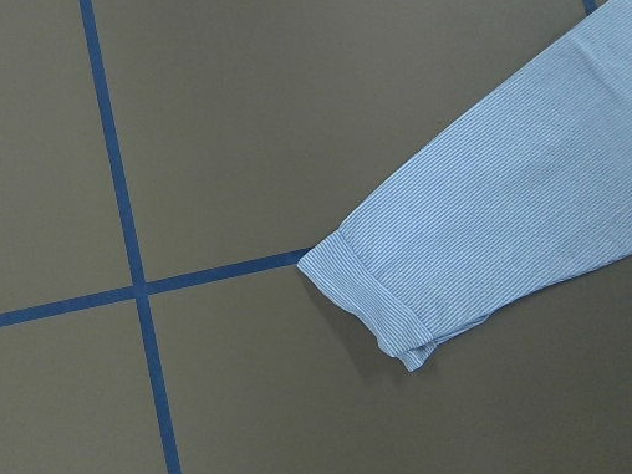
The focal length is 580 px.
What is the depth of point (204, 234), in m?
0.452
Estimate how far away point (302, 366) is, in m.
0.438
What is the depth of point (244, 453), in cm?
43.1
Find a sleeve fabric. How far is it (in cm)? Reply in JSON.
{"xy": [513, 204], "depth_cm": 44.3}
